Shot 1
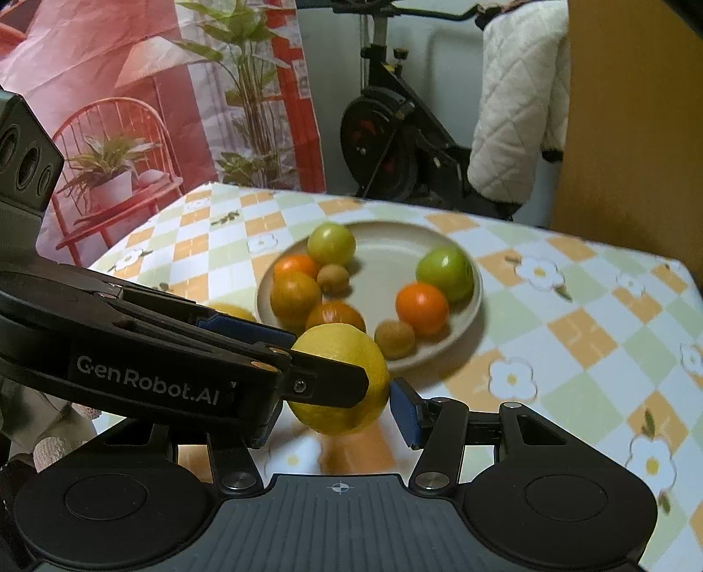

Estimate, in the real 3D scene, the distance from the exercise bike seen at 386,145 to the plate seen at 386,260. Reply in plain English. Estimated: 97.1cm.
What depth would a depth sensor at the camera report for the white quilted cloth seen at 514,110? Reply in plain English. 50.1cm, roughly.
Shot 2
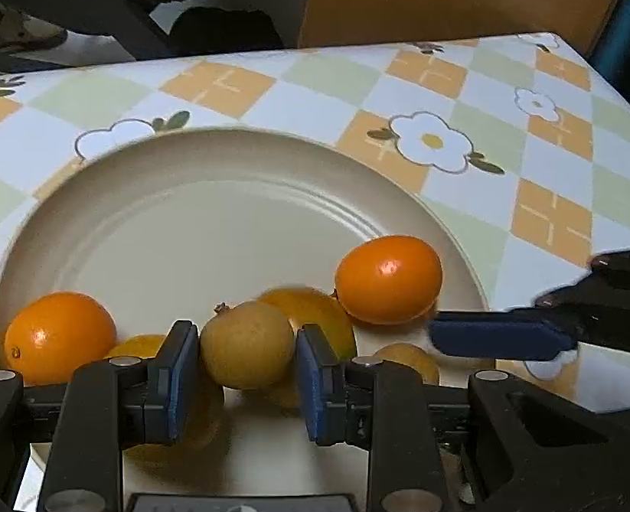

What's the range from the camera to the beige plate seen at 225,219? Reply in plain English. About 25.9cm.
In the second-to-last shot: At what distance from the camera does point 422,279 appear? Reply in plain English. About 26.3cm.
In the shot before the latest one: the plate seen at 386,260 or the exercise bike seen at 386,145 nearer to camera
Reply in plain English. Should be the plate.
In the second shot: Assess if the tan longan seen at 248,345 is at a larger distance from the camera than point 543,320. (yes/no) No.
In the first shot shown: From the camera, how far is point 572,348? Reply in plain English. Estimated at 22.0cm.
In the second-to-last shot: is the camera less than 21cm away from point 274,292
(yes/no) No.
